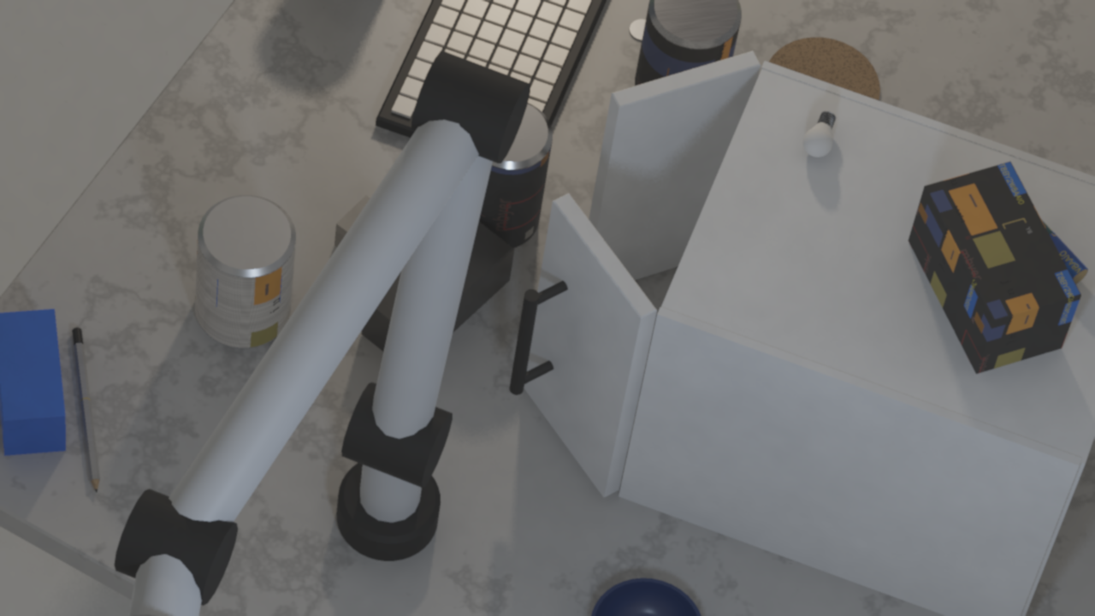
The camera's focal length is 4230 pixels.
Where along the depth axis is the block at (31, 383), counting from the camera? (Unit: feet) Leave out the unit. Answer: 10.4
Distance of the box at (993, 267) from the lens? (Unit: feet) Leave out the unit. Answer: 9.7
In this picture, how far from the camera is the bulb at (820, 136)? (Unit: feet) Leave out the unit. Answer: 10.1
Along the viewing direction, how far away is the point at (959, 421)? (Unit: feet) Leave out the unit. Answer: 9.8
